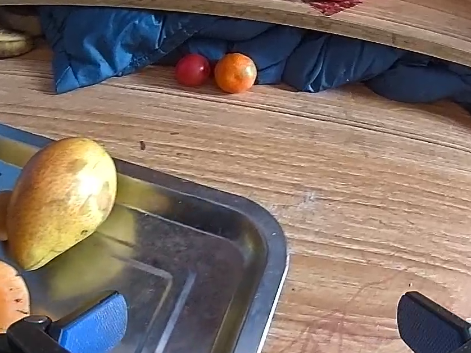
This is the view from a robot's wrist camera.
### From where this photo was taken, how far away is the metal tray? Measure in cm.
22 cm

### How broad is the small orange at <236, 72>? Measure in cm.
3 cm

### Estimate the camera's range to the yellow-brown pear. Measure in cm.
19 cm

